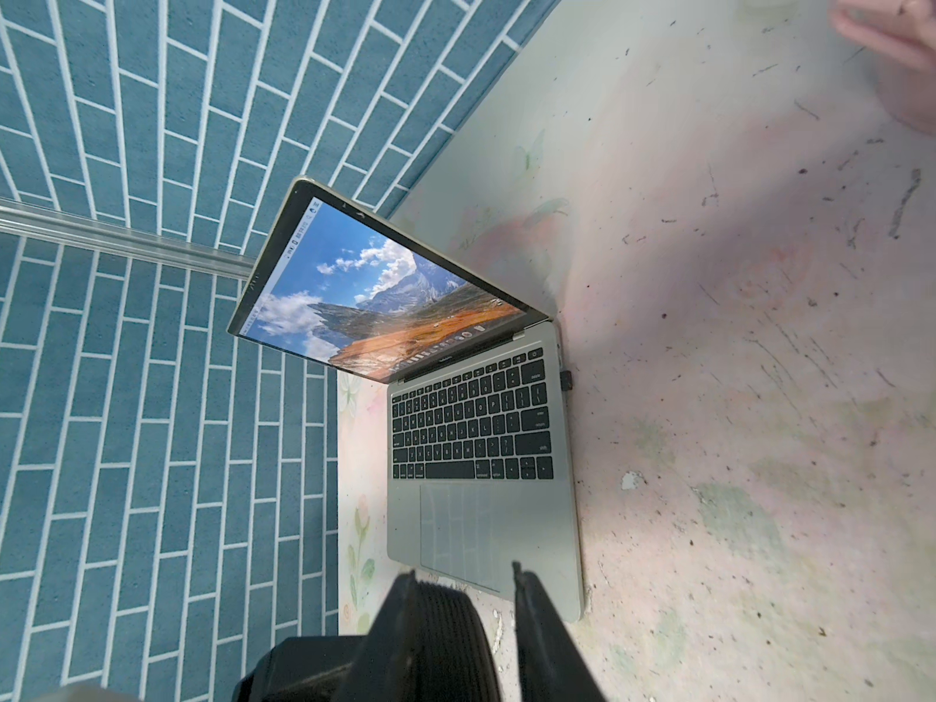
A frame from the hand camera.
[request] How far should you strafe to line up with the laptop?
(a) left 9.0 centimeters
(b) right 9.0 centimeters
[reply] a
[request] Is the laptop still farther away than 10 centimeters along the line the tool tip is pointing?
(a) Yes
(b) No
[reply] a
